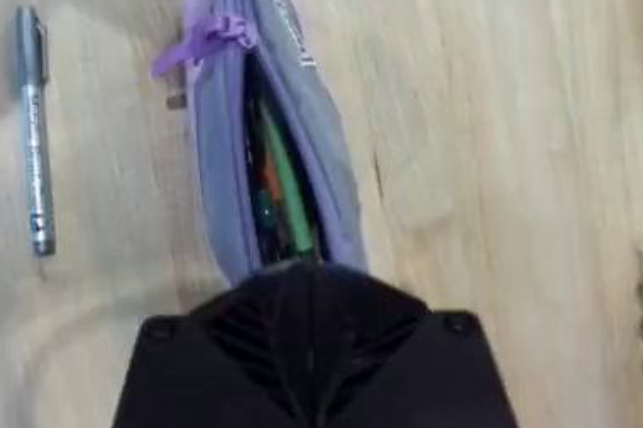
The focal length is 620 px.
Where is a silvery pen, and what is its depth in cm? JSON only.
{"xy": [34, 129], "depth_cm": 35.5}
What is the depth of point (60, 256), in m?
0.364
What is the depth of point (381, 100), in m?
0.393
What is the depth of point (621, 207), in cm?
41.8
